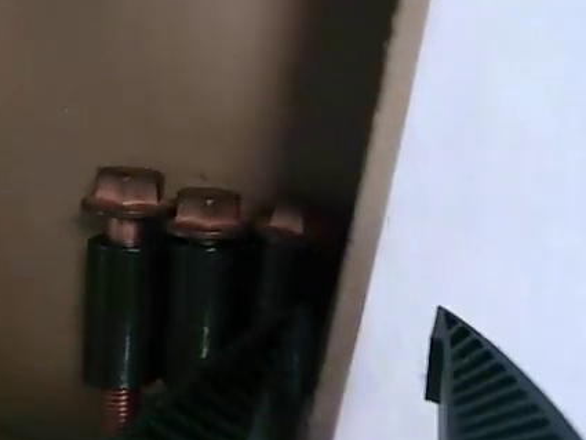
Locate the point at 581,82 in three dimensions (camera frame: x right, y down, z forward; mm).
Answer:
(67, -32, 140)

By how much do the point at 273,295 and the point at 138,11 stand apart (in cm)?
7.6

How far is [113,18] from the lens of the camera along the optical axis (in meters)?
0.158

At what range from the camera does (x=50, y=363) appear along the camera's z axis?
0.545 ft

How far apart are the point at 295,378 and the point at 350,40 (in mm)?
78

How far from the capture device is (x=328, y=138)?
14.9 cm

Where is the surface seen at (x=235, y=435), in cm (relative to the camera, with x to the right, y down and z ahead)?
(-0.9, 3.2, 9.4)

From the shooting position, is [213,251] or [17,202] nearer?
[213,251]

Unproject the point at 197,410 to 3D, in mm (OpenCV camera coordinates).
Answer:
(-15, 30, 101)

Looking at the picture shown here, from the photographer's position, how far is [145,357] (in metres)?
0.150

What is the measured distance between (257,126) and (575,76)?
7.6 cm

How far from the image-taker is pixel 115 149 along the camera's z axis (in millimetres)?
160

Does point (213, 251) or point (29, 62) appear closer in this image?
point (213, 251)

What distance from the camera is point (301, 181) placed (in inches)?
5.92

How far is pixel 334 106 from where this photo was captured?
14.8 centimetres

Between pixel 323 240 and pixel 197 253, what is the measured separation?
0.092 feet

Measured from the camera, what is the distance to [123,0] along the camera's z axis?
158 mm

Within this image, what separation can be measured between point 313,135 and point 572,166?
62 mm

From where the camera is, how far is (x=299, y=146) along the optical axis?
0.150 metres

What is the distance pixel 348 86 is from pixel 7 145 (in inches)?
3.41

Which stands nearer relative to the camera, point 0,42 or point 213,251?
point 213,251
